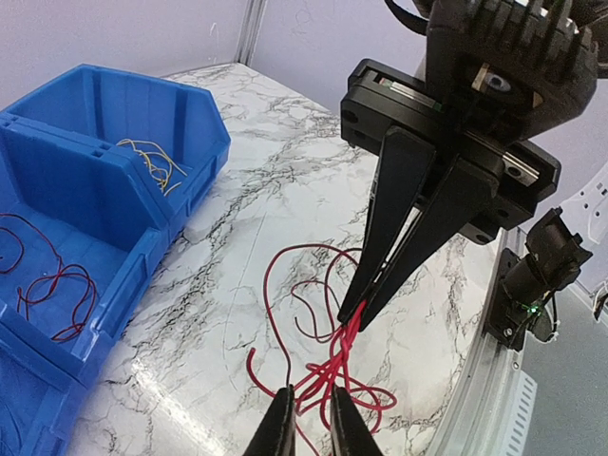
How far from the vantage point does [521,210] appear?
4.79 inches

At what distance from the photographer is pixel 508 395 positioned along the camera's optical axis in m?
0.298

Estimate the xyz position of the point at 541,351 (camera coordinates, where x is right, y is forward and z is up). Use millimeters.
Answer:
(334, 358, -169)

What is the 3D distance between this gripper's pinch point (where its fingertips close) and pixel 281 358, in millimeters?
187

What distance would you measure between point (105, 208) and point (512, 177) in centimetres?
29.8

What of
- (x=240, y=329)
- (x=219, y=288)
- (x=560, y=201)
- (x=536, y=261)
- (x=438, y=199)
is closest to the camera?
(x=438, y=199)

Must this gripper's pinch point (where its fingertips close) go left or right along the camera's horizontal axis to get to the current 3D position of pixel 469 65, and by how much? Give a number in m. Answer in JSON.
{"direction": "right", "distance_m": 0.035}

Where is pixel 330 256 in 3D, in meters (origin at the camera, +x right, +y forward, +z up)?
(0.023, 0.366, -0.025)

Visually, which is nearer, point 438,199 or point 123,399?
point 438,199

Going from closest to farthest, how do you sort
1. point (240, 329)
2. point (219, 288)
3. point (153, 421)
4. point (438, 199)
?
point (438, 199)
point (153, 421)
point (240, 329)
point (219, 288)

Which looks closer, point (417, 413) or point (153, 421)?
point (153, 421)

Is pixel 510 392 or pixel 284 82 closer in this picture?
pixel 510 392

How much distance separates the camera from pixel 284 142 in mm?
498

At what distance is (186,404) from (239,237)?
184 mm

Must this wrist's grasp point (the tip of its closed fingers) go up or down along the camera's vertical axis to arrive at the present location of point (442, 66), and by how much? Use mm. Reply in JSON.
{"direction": "up", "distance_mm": 94}

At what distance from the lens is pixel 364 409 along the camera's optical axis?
0.835ft

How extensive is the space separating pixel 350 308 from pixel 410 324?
0.781 feet

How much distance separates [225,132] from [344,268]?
21.0 centimetres

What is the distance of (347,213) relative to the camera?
16.69 inches

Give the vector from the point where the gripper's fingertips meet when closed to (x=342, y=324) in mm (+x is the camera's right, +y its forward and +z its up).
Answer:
(12, 33, 17)

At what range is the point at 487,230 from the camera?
0.148 metres

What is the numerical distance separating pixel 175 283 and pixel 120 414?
0.134 metres

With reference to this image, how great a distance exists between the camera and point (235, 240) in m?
0.342

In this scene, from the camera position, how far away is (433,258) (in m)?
0.415

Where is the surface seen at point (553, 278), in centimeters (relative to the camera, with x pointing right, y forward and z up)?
(30.6, 32.1, -5.6)

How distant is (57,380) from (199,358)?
0.124 metres

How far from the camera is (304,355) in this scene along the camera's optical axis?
0.907 ft
